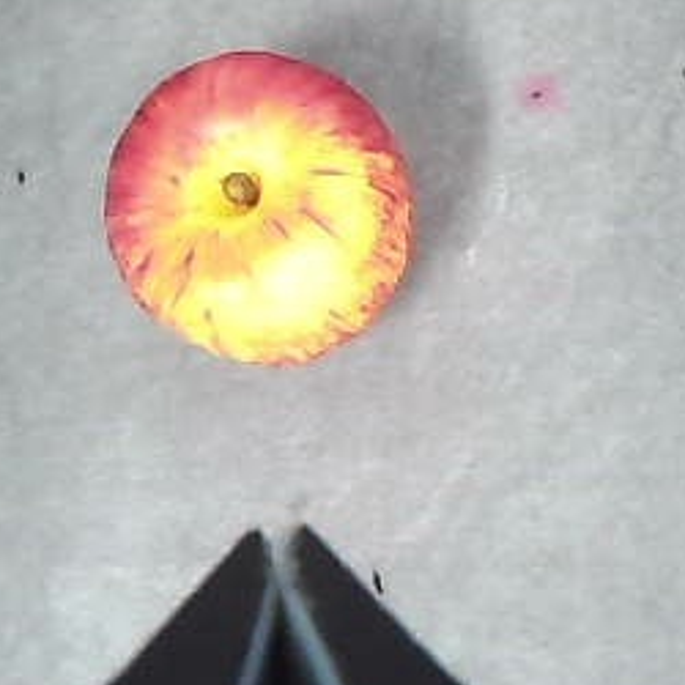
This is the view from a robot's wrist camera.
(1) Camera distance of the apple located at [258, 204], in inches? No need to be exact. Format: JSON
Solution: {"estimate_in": 11}
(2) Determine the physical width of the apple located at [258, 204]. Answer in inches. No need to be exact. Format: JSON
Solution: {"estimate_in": 3}
